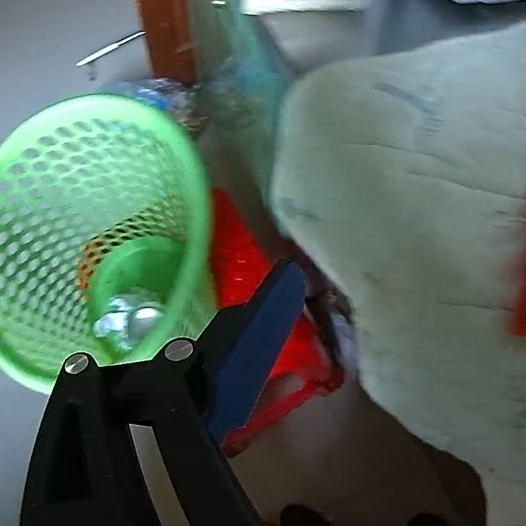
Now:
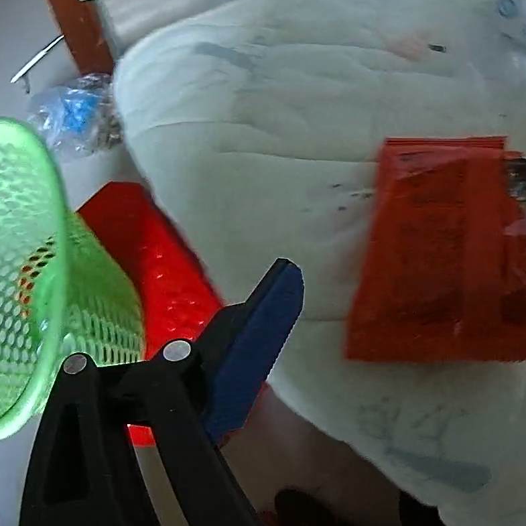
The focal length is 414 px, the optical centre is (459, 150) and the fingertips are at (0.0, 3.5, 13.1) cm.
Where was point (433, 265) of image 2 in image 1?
out of view
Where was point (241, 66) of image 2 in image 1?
[418, 108]
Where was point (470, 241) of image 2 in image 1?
out of view
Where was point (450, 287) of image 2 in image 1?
out of view
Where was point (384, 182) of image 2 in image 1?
out of view
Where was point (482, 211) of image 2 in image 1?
out of view
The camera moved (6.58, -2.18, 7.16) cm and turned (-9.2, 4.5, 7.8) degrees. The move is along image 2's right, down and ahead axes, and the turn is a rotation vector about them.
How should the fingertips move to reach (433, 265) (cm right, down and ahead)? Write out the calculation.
Same point in image 1: out of view, so can't triangulate
Estimated depth ≈ 15.5 cm
Right of the camera = (x − centre x) × depth / focal length = (433 − 459) × 15.5 / 414 = -1.0 cm
Down from the camera = (y − centre y) × depth / focal length = (265 − 150) × 15.5 / 414 = 4.3 cm
From the fingertips = (right, down, depth) − fingertips = (-1.0, 4.3, 15.5) − (0.0, 3.5, 13.1) = (-1.0, 0.8, 2.4) cm
Between the fingers? no
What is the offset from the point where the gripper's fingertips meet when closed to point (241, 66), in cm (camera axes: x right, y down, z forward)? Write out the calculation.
Same point in image 1: (418, 108)
Lens distortion: too large to triangulate
Estimated depth ≈ 20.5 cm
Right of the camera ≈ -12.2 cm
Down from the camera ≈ -4.7 cm
From the fingertips = (right, down, depth) − fingertips = (-12.2, -4.7, 20.5) − (0.0, 3.5, 13.1) = (-12.2, -8.2, 7.4) cm
Between the fingers? no
